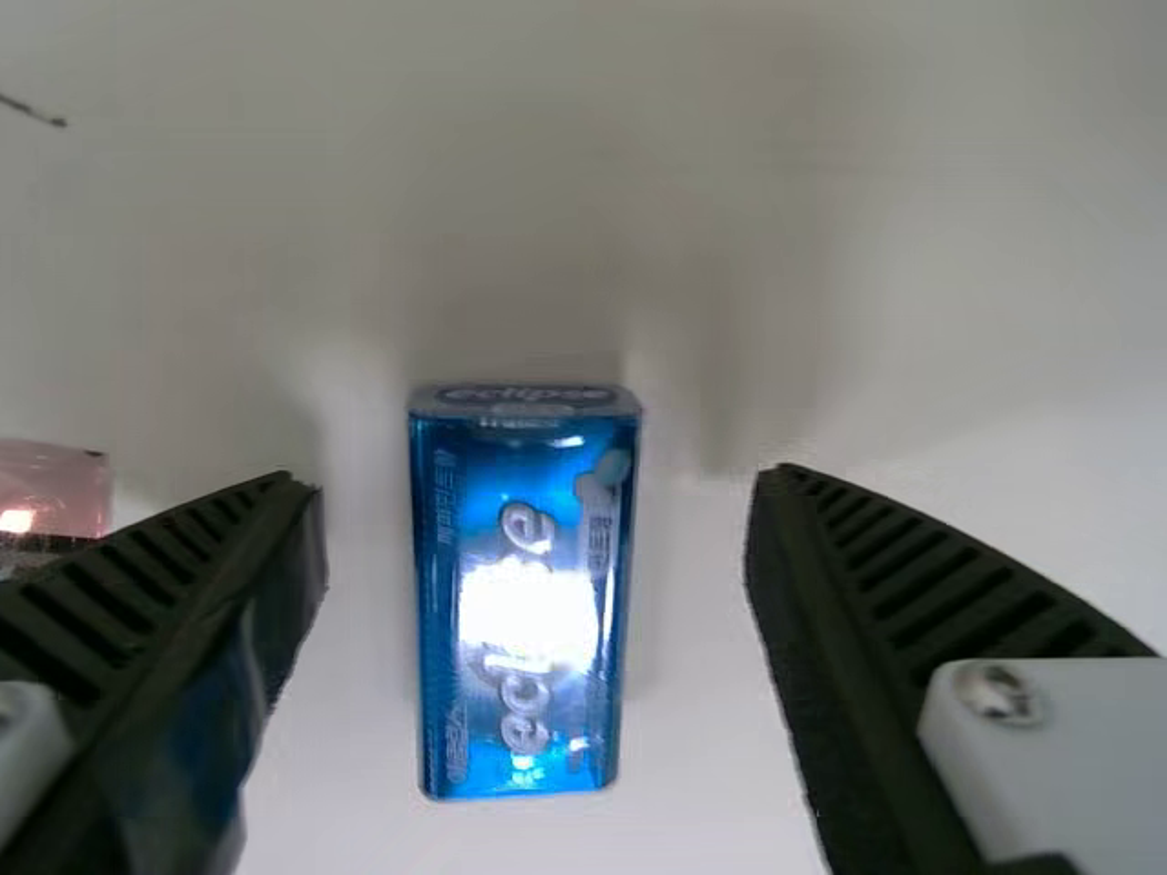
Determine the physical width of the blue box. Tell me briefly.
The real-world width of the blue box is close to 3.5 centimeters.
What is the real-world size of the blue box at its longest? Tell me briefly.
At full length, the blue box measures close to 7.6 centimeters.
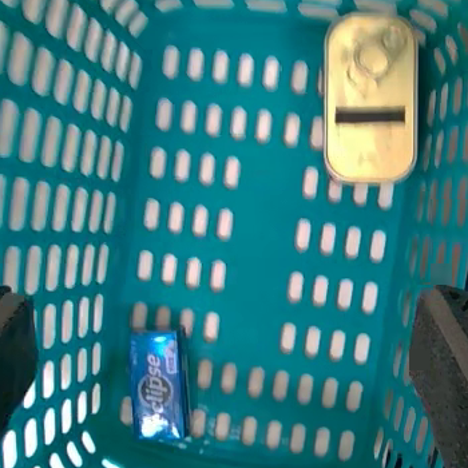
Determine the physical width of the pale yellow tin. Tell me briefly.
The real-world width of the pale yellow tin is close to 5.7 centimeters.
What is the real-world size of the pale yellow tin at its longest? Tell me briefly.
At full length, the pale yellow tin measures close to 10.3 centimeters.
